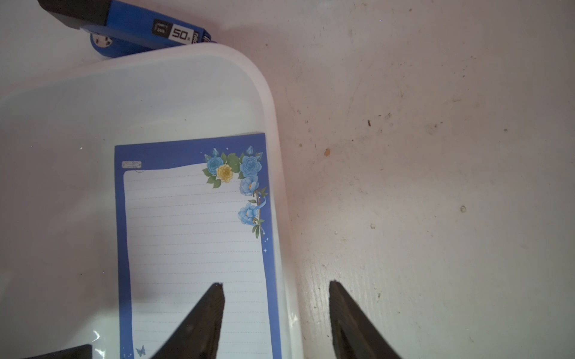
claw tip to the blue stapler located at 140,28 distance:
233 millimeters
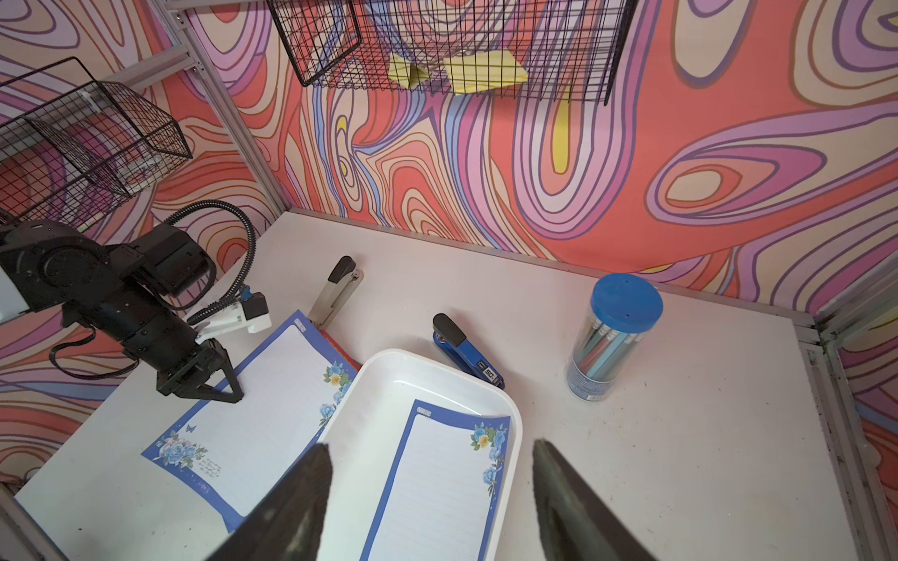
claw tip to the blue stapler located at 468,352 distance:
424 millimeters
